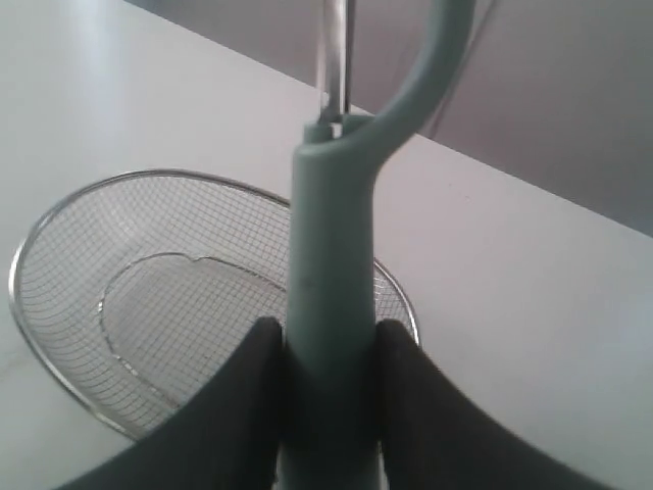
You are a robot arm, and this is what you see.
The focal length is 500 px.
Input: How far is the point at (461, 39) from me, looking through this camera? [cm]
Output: About 10.9 cm.
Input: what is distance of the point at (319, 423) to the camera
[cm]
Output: About 10.2 cm.
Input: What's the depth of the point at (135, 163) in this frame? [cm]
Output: About 53.0 cm.
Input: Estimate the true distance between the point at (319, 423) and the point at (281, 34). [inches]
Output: About 46.3 in.
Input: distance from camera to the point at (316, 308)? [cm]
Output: About 10.3 cm.
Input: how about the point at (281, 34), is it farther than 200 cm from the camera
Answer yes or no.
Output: No.
